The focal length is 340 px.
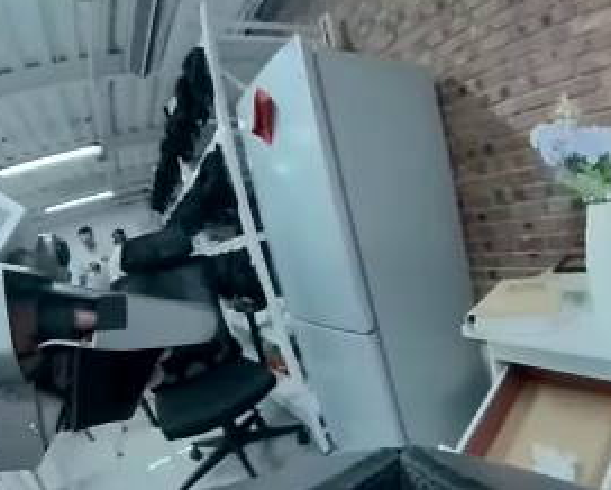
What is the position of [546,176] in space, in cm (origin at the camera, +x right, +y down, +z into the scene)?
(75.3, -24.2, 90.0)

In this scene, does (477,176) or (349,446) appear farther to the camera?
(349,446)

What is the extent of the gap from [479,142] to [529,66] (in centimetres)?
31.8

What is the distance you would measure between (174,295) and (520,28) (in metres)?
1.832

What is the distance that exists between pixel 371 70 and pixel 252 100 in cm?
40.7

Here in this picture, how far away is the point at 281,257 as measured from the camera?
127.9 cm

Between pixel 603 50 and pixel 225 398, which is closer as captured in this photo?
pixel 603 50

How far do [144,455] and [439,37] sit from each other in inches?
101.11

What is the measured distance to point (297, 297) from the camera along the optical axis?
125.5cm

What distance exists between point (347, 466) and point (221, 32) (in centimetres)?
172.1

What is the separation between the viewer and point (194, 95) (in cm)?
147.9

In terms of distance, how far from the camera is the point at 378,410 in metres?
1.005

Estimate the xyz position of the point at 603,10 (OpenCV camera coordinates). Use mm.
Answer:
(770, -710, 624)

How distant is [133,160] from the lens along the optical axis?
18.332 feet

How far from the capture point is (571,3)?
0.696 meters

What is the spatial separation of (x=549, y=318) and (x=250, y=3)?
8.173ft

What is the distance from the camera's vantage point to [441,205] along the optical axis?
3.696 feet

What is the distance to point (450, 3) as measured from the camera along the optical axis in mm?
1061

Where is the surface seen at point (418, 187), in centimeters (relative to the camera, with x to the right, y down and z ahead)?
(36.4, -19.5, 107.5)

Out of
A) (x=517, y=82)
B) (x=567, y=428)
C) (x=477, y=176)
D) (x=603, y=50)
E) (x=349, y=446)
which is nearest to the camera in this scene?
(x=567, y=428)

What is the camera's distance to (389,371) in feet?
3.182

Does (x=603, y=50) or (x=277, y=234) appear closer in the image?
(x=603, y=50)

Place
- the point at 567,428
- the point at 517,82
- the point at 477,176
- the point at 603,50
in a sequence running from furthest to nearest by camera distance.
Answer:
the point at 477,176 > the point at 517,82 > the point at 603,50 > the point at 567,428
